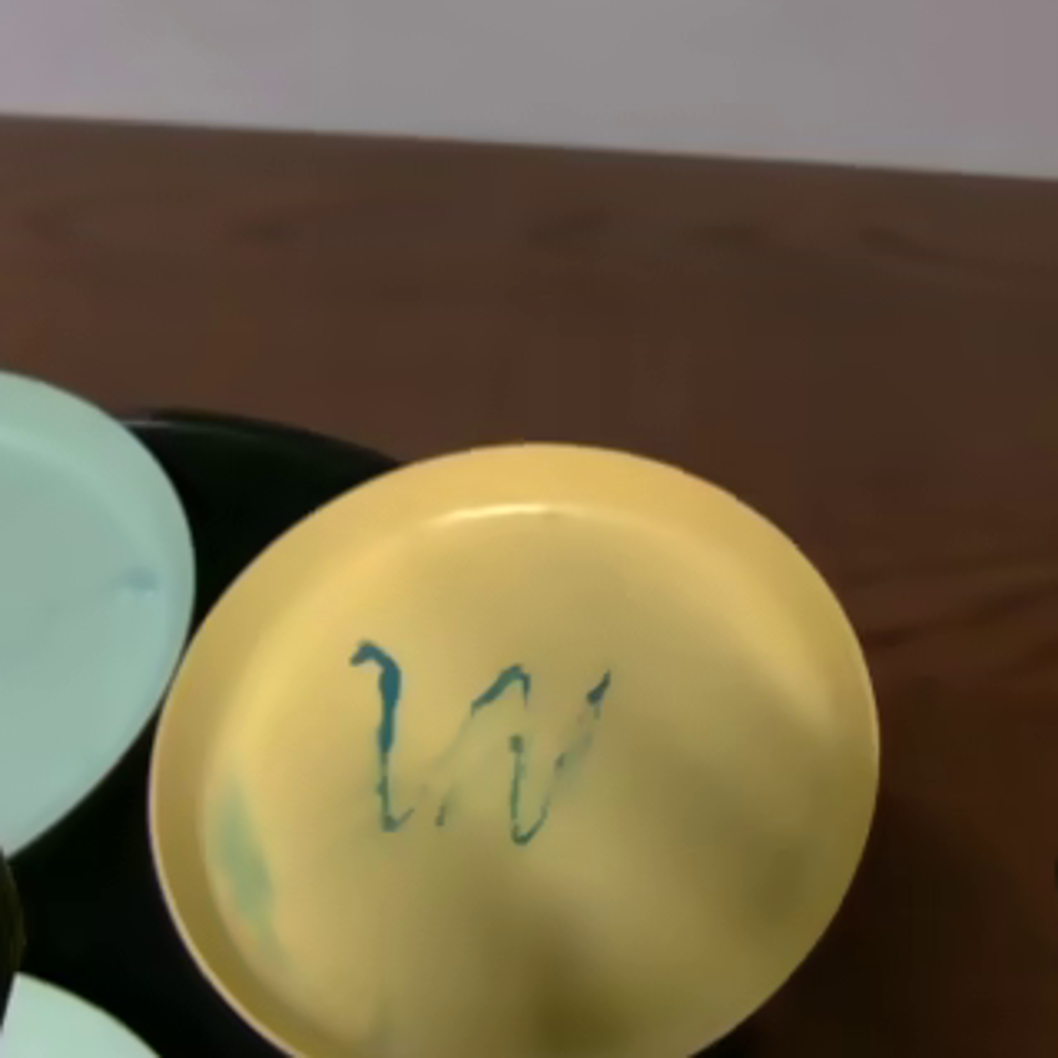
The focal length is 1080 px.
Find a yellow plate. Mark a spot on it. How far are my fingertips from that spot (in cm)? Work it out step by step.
Where the fingertips would meet: at (512, 898), depth ~ 9.5 cm
Yellow plate: at (512, 794), depth ~ 28.2 cm
Ahead = object depth - fingertip depth = 28.2 - 9.5 = 18.7 cm
Right of the fingertips ~ 0.0 cm
Down from the fingertips ~ 4.1 cm
Total distance = sqrt(ahead**2 + right**2 + down**2) = sqrt(18.7**2 + 0.0**2 + 4.1**2) = 19.1 cm
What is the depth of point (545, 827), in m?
0.274
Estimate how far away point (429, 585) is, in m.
0.327
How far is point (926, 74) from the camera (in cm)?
57.2
